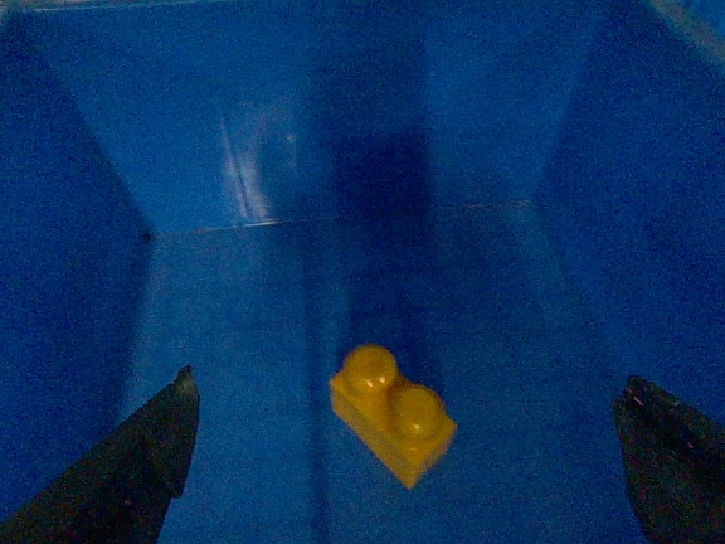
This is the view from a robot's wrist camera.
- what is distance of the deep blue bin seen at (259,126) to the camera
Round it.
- 13 inches
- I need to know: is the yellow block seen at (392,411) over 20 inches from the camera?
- nope
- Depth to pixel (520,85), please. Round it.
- 13 inches
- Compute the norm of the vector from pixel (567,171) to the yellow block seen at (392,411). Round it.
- 9 inches
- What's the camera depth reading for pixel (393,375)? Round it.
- 10 inches
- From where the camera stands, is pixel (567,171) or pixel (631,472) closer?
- pixel (631,472)
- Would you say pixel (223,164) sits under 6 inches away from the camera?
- nope
